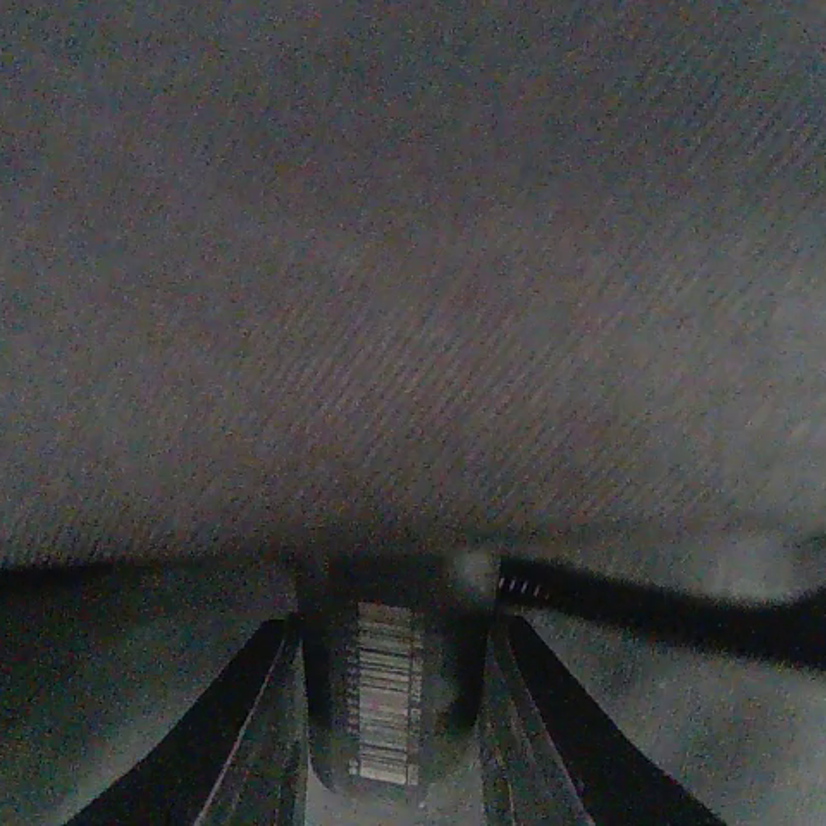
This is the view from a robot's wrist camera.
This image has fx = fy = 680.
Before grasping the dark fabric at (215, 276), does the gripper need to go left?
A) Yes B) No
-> A
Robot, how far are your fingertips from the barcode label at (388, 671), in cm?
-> 2.0 cm.
